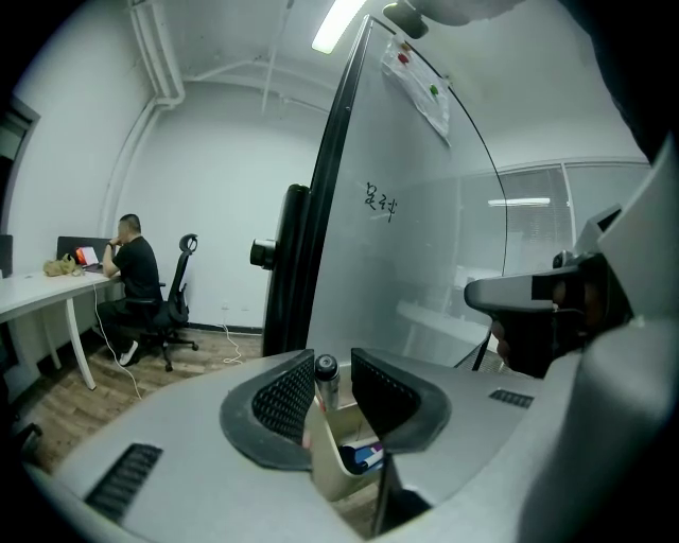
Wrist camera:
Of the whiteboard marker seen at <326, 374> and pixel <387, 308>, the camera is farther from pixel <387, 308>.
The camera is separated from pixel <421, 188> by 20.0 cm.
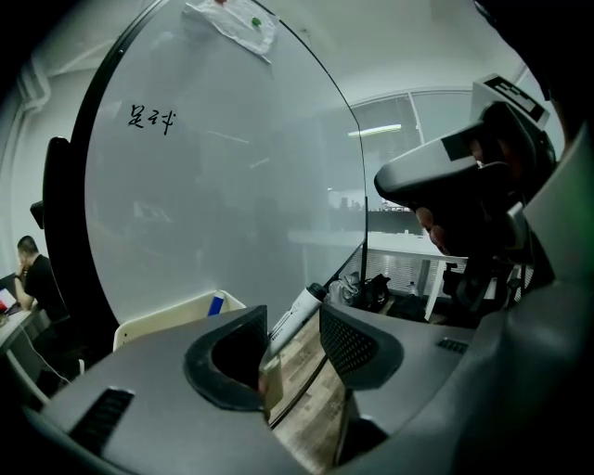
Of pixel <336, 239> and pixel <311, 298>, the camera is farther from pixel <336, 239>.
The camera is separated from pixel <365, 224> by 93.7 cm.
